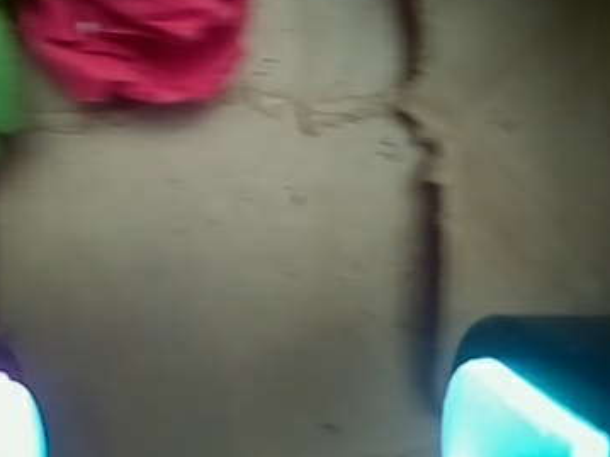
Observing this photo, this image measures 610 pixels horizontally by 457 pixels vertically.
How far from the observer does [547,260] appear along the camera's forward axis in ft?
0.514

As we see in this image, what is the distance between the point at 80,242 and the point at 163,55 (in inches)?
1.93

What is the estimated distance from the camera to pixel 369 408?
0.476ft

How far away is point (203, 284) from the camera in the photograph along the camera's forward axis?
0.135 metres

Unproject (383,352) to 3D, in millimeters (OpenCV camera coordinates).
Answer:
(19, 31, 146)

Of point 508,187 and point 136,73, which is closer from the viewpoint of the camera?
point 136,73

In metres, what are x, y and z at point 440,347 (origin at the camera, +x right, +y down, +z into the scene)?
(0.034, 0.030, 0.150)

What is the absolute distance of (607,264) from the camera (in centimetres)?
16.0

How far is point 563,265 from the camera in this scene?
6.21 inches

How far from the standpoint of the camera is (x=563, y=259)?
6.21 inches

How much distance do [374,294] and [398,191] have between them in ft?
0.088

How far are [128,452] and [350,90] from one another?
0.339 ft

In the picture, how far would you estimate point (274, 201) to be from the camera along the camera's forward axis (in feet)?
0.456

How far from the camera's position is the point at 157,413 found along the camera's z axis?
13.2 cm

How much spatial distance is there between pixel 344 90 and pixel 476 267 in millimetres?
57

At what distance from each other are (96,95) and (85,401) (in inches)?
2.79

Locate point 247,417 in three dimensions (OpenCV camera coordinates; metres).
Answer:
(-0.014, 0.045, 0.137)

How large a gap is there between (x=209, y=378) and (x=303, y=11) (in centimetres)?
9.4

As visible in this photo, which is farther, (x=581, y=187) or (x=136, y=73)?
(x=581, y=187)

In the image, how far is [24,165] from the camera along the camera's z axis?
123mm
